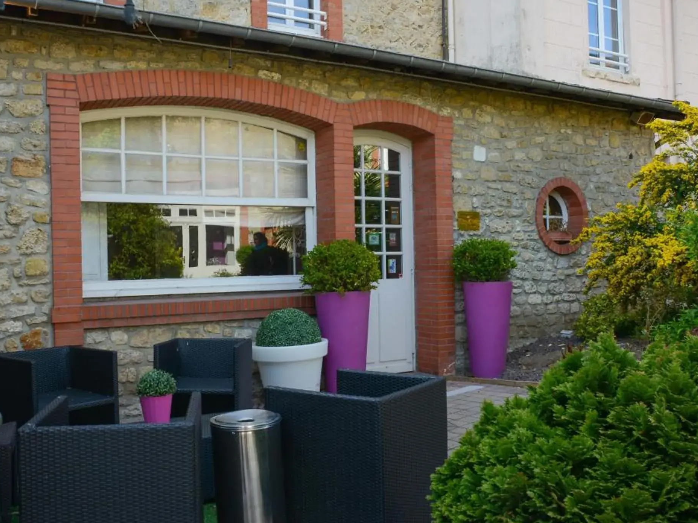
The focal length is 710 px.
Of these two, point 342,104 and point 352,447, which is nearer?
point 352,447

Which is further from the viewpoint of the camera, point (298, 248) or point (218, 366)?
point (298, 248)

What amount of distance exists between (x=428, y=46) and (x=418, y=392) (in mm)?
5806

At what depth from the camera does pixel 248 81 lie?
6.33 meters

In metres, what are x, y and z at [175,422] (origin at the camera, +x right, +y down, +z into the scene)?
(-0.63, 0.59, 2.54)

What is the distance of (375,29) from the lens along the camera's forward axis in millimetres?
7609

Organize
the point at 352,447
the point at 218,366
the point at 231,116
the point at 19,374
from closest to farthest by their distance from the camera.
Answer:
the point at 352,447
the point at 19,374
the point at 218,366
the point at 231,116

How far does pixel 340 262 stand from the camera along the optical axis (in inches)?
250

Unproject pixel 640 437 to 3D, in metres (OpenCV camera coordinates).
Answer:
(0.75, 0.46, 1.88)

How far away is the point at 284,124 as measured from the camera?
6.92 m

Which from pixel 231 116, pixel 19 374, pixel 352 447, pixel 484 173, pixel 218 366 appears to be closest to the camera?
pixel 352 447

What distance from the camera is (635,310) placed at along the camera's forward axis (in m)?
8.00

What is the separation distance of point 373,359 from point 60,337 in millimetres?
3296

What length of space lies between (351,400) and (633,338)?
6.23 m

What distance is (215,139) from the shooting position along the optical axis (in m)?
6.53

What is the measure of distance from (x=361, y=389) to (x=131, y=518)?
51.6 inches

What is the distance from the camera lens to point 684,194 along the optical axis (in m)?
6.98

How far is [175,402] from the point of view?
4.74 meters

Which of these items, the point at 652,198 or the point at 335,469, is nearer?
the point at 335,469

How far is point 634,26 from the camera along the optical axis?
982 centimetres

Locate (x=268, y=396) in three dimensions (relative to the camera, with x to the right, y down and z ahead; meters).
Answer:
(-0.36, 0.61, 3.17)

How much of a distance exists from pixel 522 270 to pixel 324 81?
328cm

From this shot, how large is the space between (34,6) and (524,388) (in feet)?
17.7
